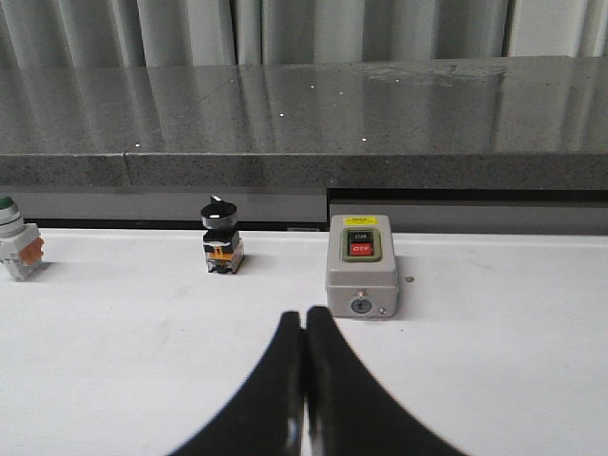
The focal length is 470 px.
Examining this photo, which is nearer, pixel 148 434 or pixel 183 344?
pixel 148 434

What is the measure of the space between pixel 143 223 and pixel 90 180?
0.076m

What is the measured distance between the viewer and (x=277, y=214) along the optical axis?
21.27 inches

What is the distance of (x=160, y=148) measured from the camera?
0.528 metres

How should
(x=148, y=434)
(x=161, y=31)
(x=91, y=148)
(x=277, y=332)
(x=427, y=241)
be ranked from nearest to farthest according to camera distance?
(x=277, y=332) < (x=148, y=434) < (x=427, y=241) < (x=91, y=148) < (x=161, y=31)

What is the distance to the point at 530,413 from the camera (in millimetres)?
304

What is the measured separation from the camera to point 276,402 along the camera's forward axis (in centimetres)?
7.3

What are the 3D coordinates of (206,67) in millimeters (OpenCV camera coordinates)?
(-208, -329, 1036)

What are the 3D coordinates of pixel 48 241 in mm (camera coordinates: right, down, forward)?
(-290, 29, 543)

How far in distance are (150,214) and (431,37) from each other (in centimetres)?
76.9

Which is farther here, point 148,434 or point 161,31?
point 161,31

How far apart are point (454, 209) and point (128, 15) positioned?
0.912 m

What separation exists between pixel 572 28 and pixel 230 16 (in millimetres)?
721

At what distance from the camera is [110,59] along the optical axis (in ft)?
3.765

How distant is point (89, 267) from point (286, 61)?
0.760 meters

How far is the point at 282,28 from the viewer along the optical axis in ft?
3.461

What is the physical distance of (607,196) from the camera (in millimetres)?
482

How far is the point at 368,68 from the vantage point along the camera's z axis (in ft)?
3.110

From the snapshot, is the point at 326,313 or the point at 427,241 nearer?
the point at 326,313

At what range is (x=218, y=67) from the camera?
40.56 inches

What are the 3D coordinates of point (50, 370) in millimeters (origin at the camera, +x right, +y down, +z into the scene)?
(-190, 116, 358)

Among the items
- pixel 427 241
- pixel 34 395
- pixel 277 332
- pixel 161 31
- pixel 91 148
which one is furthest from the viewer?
pixel 161 31

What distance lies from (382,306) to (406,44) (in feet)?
2.827
